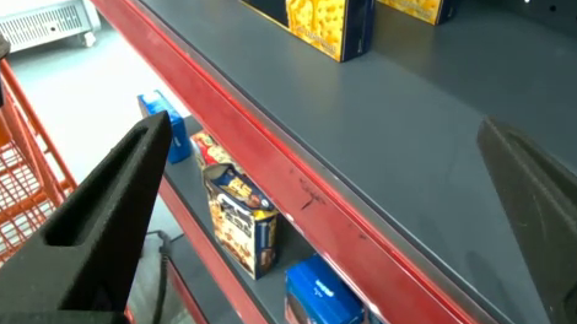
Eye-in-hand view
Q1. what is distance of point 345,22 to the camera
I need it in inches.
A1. Its depth is about 13.2 inches.

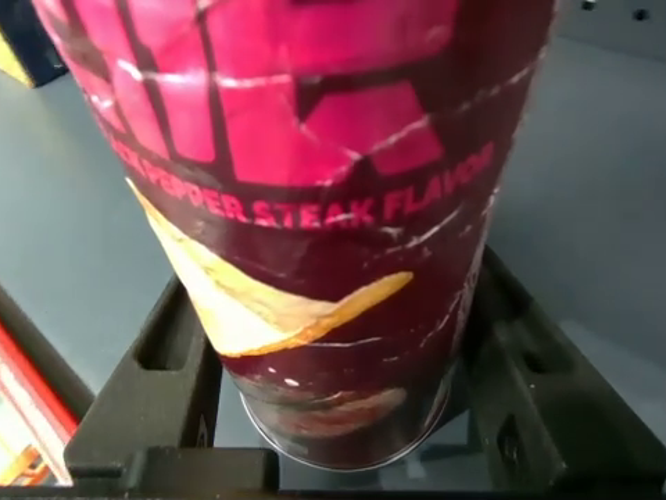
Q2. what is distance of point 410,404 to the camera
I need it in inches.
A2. Its depth is about 3.9 inches.

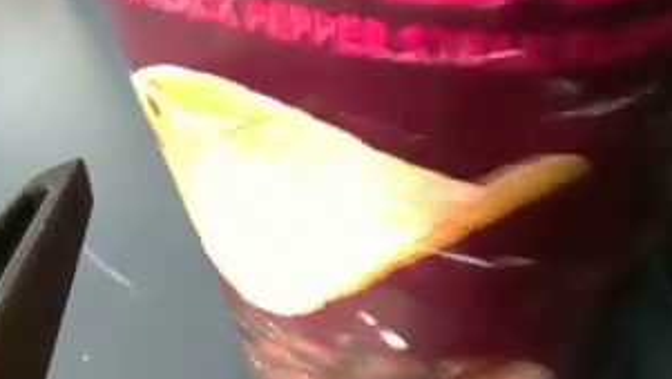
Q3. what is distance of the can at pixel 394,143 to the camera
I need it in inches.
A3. Its depth is about 2.4 inches.

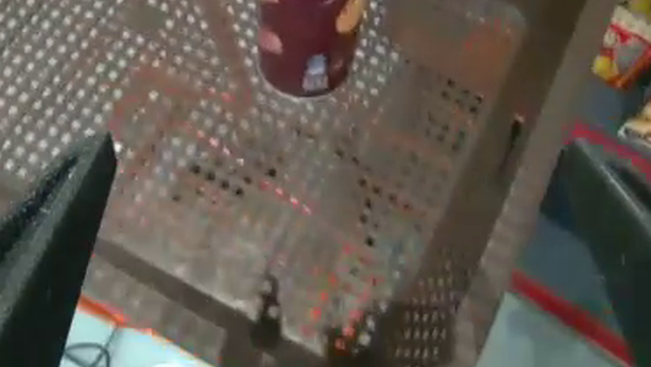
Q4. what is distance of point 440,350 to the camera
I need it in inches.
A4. Its depth is about 11.2 inches.

